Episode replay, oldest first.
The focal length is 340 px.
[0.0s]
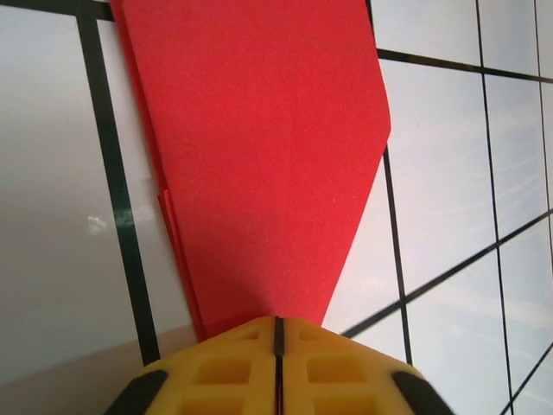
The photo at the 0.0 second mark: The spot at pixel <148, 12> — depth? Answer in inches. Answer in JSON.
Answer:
{"estimate_in": 3.1}
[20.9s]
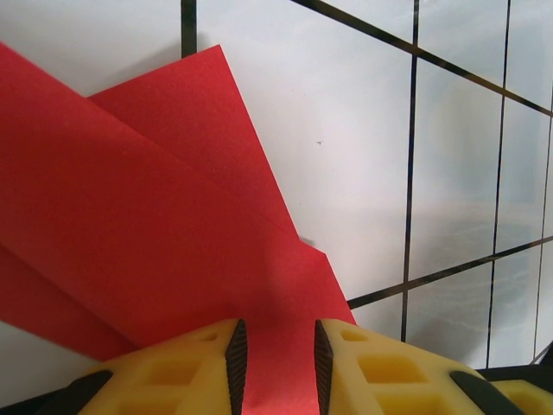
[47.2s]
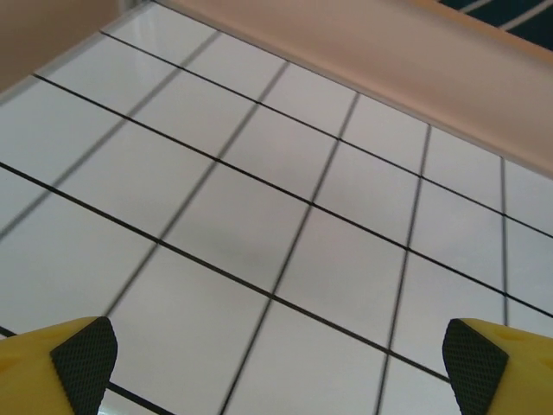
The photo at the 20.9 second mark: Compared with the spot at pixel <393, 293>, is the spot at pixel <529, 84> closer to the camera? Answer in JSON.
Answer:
{"estimate": false}
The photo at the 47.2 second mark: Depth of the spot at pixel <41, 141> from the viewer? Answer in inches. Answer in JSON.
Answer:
{"estimate_in": 11.8}
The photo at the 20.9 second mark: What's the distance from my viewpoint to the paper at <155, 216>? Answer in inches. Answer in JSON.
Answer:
{"estimate_in": 3.0}
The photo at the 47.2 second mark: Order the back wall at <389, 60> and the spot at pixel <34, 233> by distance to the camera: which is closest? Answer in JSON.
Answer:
{"estimate": "spot at pixel <34, 233>"}
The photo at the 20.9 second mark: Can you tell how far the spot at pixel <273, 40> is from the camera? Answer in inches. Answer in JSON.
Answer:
{"estimate_in": 3.8}
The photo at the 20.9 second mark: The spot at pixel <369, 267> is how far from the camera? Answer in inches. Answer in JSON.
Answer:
{"estimate_in": 5.2}
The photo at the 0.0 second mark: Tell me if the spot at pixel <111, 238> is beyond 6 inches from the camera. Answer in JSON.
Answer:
{"estimate": false}
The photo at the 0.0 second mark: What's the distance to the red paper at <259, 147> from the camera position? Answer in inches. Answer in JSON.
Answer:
{"estimate_in": 3.8}
